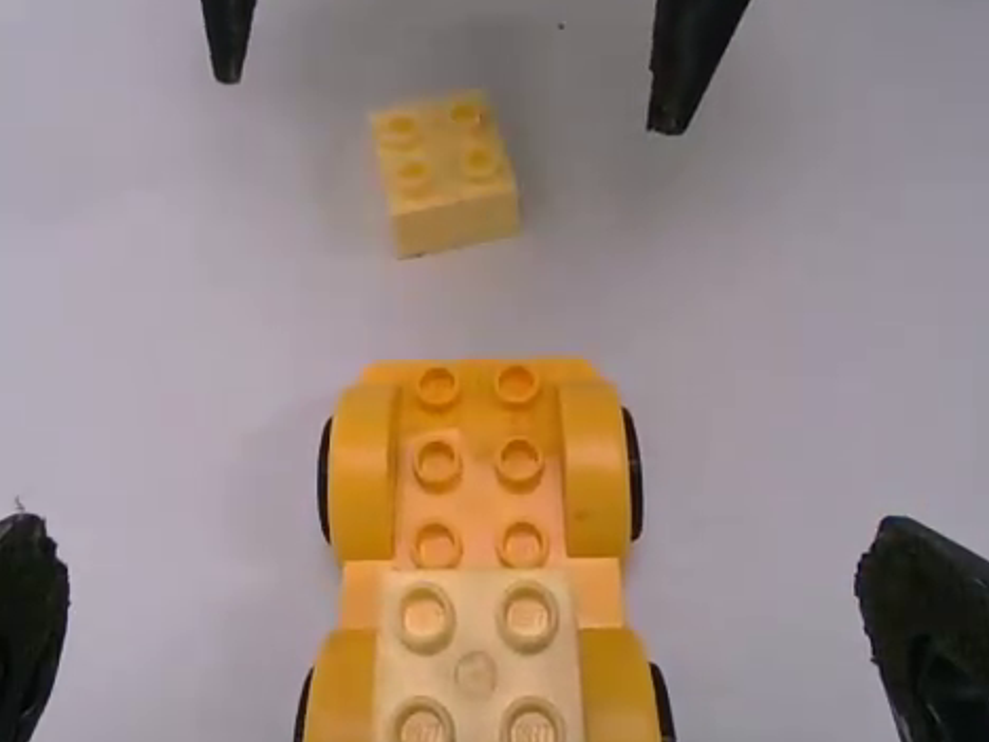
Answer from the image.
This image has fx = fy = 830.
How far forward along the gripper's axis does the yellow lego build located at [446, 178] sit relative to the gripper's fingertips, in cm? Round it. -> 12 centimetres.
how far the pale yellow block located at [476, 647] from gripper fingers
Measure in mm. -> 39 millimetres.
